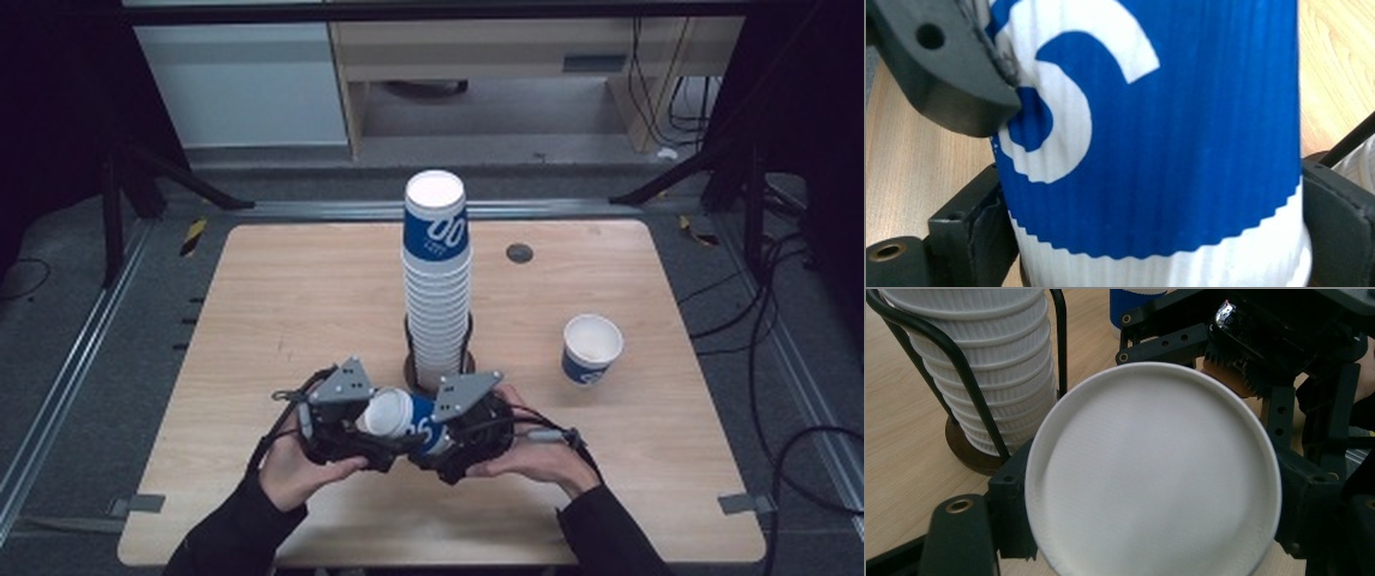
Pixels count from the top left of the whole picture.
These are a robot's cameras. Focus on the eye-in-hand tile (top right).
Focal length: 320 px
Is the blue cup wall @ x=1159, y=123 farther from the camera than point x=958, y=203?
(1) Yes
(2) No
2
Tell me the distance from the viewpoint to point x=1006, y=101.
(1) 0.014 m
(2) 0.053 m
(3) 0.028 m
2
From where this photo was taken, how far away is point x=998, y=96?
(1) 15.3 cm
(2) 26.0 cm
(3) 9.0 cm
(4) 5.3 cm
4
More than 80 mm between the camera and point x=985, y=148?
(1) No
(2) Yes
2
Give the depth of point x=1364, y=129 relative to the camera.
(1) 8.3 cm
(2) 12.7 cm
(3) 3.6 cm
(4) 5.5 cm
2
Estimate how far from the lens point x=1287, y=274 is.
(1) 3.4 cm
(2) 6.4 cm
2
